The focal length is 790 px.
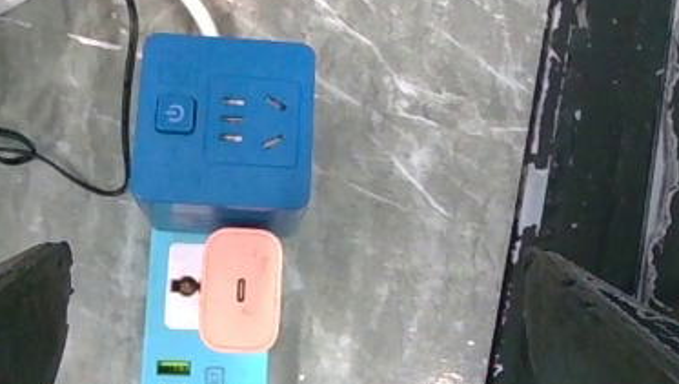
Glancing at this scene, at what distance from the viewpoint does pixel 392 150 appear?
14.37 inches

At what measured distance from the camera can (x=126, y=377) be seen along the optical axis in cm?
33.2

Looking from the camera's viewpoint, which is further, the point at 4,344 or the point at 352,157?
the point at 352,157

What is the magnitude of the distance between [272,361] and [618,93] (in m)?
0.21

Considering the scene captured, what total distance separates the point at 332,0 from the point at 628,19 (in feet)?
0.49

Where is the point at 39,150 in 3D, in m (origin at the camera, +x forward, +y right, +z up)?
(0.341, -0.131, 0.018)

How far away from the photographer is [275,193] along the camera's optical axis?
0.26 meters

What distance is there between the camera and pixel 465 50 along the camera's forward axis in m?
0.38

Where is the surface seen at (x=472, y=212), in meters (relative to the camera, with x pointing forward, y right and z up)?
(0.366, 0.061, -0.009)

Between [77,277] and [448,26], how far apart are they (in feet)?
0.68

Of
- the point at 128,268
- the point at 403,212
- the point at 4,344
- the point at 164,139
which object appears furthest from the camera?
the point at 403,212

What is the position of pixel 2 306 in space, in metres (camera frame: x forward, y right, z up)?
(0.118, -0.051, -0.017)

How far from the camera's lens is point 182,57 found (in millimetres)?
265

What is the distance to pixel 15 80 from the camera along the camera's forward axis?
344mm

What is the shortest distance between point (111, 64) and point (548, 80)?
0.677 feet

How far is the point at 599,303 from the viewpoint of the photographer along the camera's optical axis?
0.11 meters

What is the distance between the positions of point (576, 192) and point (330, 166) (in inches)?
4.63

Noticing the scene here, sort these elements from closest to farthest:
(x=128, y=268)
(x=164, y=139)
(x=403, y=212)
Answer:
(x=164, y=139)
(x=128, y=268)
(x=403, y=212)

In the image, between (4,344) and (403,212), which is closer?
(4,344)

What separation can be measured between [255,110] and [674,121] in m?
0.23

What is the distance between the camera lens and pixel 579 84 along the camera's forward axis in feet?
1.26

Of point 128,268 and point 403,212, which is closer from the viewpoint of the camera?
point 128,268

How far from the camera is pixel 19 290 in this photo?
0.12 metres
